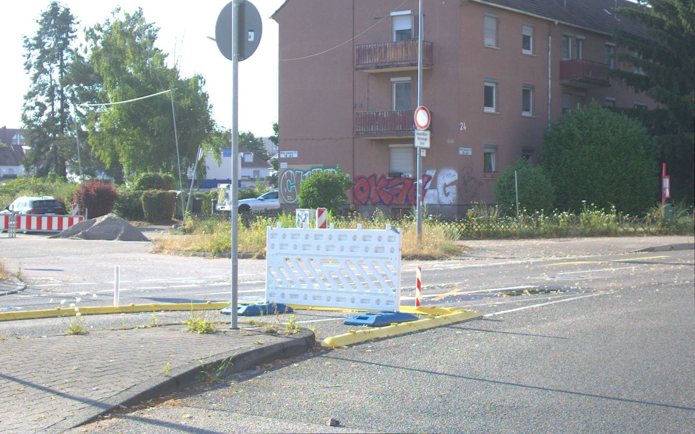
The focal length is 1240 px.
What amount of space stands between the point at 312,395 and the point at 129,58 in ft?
223

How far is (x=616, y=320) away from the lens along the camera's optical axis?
14.9 m

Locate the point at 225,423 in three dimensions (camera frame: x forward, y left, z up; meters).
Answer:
(8.02, 0.77, -1.36)

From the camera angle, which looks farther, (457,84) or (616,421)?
(457,84)

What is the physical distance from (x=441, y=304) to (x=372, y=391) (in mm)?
7649

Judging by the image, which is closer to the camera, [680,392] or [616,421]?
[616,421]

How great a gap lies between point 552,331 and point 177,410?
20.6ft

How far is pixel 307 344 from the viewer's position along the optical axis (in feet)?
37.2

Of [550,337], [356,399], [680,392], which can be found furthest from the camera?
[550,337]

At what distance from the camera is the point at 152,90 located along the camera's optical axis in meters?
74.9

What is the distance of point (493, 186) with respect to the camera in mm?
52074

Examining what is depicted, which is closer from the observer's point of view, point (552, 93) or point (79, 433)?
point (79, 433)

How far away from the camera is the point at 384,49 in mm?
51320

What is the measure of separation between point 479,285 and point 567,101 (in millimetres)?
38133

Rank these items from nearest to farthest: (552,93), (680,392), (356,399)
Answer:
1. (356,399)
2. (680,392)
3. (552,93)

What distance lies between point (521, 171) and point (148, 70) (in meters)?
35.3

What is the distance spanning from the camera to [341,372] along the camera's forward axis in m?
10.3

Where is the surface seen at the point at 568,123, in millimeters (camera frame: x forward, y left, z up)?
(52676, -9494, 3744)

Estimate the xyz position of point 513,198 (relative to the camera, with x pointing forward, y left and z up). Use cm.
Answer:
(4813, -652, 53)

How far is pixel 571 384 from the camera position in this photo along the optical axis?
32.1 ft

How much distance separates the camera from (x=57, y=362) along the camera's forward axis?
9592 millimetres

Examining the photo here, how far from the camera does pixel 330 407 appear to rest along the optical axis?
8698 millimetres

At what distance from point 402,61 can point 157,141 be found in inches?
1027
